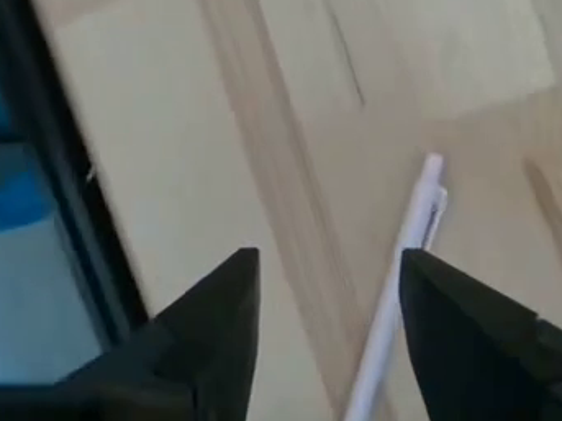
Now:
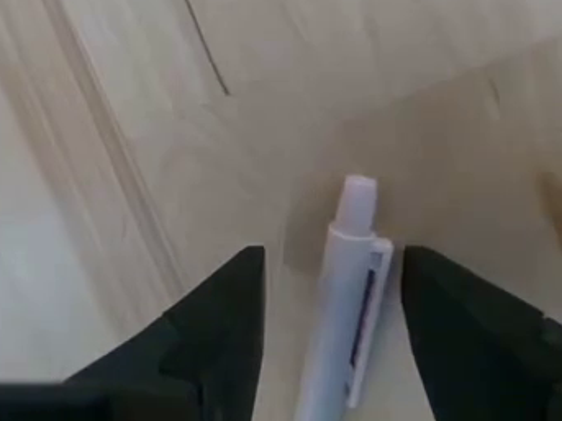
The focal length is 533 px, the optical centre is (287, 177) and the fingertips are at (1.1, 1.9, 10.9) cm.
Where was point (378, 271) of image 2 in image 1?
[439, 205]
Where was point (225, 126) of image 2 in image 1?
[360, 121]
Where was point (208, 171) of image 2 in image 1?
[348, 143]
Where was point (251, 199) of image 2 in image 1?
[371, 160]
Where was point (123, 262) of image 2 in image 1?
[290, 195]
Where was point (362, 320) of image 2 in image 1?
[426, 236]
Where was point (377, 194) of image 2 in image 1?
[442, 164]
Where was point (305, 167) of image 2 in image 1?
[402, 145]
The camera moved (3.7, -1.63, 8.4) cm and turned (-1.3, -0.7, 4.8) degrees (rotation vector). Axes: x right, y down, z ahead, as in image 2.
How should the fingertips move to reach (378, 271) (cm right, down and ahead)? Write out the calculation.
Same point in image 1: (439, 205)
Lens distortion: small
Corrected for the turn = (439, 205) rotated by (1.3, 0.7, -4.8) degrees = (447, 180)
Disparity in y = 180 - 271 = -91 px
Pixels from centre = 180 - 177 = 3 px
Depth = (focal length * move down - pixels from centre * move ahead) / disparity = (533 * (-1.63) - 3 * 8.4) / (-91) = (-868.79 - 25.2) / (-91) = -893.99 / (-91) = 9.8 cm
Right of the camera = (x - centre x) * depth / focal length = (378 - 287) * 9.8 / 533 = 1.7 cm
Down from the camera = (y - centre y) * depth / focal length = (271 - 177) * 9.8 / 533 = 1.7 cm
Offset = (right, down, depth) - fingertips = (1.7, 1.7, 9.8) - (1.1, 1.9, 10.9) = (0.6, -0.2, -1.1) cm
Between the fingers? yes
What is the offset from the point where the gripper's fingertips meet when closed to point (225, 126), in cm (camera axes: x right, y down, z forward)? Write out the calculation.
Same point in image 1: (360, 121)
Lens distortion: small
Corrected for the turn = (360, 121) rotated by (1.3, 0.7, -4.8) degrees = (361, 102)
Disparity in x = 361 - 225 = 136 px
Pixels from centre = 361 - 287 = 74 px
Depth = (focal length * move right - pixels from centre * move ahead) / disparity = (533 * 3.7 - 74 * 8.4) / 136 = (1972.1 - 621.6) / 136 = 1350.5 / 136 = 9.9 cm
Right of the camera = (x - centre x) * depth / focal length = (225 - 287) * 9.9 / 533 = -1.2 cm
Down from the camera = (y - centre y) * depth / focal length = (126 - 177) * 9.9 / 533 = -0.9 cm
Offset = (right, down, depth) - fingertips = (-1.2, -0.9, 9.9) - (1.1, 1.9, 10.9) = (-2.3, -2.8, -1.0) cm
Between the fingers? no
